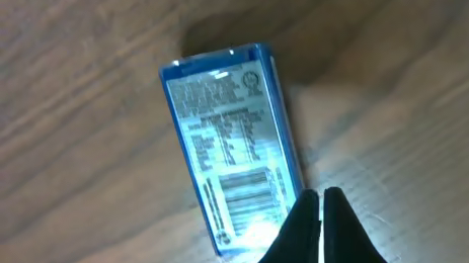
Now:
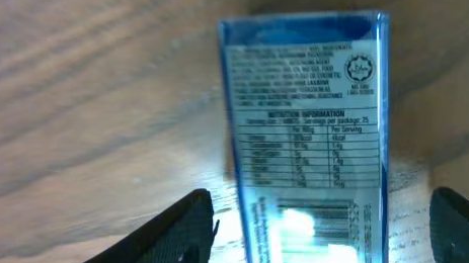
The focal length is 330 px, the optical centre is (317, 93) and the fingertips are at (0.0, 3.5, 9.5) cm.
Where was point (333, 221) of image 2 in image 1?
[258, 184]
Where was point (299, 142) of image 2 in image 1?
[224, 134]
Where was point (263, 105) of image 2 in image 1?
[196, 114]
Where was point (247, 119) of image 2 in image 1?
[188, 126]
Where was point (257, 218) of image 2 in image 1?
[208, 194]
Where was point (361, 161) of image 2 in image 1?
[266, 139]
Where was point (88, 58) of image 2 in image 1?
[74, 111]
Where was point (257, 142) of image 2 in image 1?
[197, 140]
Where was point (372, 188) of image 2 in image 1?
[277, 156]
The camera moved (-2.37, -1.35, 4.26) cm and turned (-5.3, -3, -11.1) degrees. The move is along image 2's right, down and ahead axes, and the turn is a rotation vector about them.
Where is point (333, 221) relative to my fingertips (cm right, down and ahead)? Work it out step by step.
Match in image 1: (258, 184)
Lens distortion: small
Corrected for the turn = (258, 184) rotated by (5.3, 3, 11.1) degrees = (264, 140)
Disparity in y = 140 − 221 = -81 px
Pixels from centre = 140 − 93 = 47 px
Depth = (focal length × move down − pixels from centre × move ahead) / disparity = (330 × (-1.35) − 47 × 4.26) / (-81) = (-445.5 − 200.22) / (-81) = -645.72 / (-81) = 8.0 cm
Right of the camera = (x − centre x) × depth / focal length = (333 − 317) × 8.0 / 330 = 0.4 cm
Down from the camera = (y − centre y) × depth / focal length = (221 − 93) × 8.0 / 330 = 3.1 cm
From the fingertips = (right, down, depth) − fingertips = (0.4, 3.1, 8.0) − (0.0, 3.5, 9.5) = (0.4, -0.4, -1.5) cm
Between the fingers? yes
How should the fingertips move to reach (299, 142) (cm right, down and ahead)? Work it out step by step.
Match in image 1: (224, 134)
Lens distortion: small
Corrected for the turn = (224, 134) rotated by (5.3, 3, 11.1) degrees = (240, 86)
Disparity in x = 240 − 299 = -59 px
Pixels from centre = 240 − 317 = -77 px
Depth = (focal length × move right − pixels from centre × move ahead) / disparity = (330 × (-2.37) − (-77) × 4.26) / (-59) = (-782.1 − (-328.02)) / (-59) = -454.08 / (-59) = 7.7 cm
Right of the camera = (x − centre x) × depth / focal length = (299 − 317) × 7.7 / 330 = -0.4 cm
Down from the camera = (y − centre y) × depth / focal length = (142 − 93) × 7.7 / 330 = 1.1 cm
From the fingertips = (right, down, depth) − fingertips = (-0.4, 1.1, 7.7) − (0.0, 3.5, 9.5) = (-0.4, -2.4, -1.8) cm
Between the fingers? no
